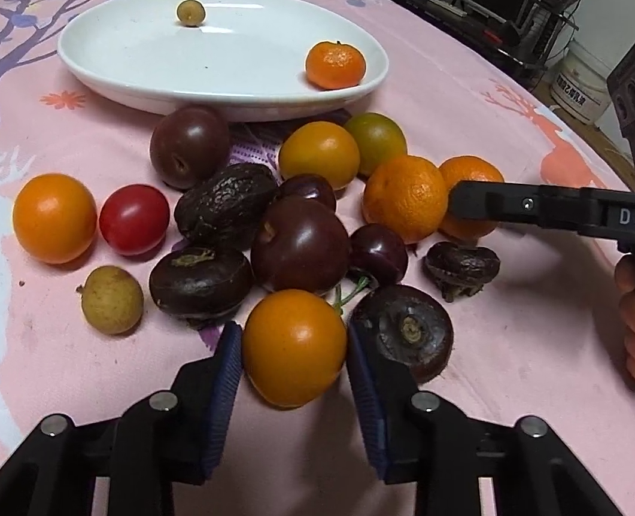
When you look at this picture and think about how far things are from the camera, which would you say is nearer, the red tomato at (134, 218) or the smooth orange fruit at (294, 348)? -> smooth orange fruit
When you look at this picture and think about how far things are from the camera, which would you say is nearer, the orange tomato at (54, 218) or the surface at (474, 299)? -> orange tomato at (54, 218)
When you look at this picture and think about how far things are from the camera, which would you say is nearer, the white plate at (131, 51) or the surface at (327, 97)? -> surface at (327, 97)
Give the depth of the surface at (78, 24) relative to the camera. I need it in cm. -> 19.9
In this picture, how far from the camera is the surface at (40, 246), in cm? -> 11.3
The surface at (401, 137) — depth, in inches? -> 7.7
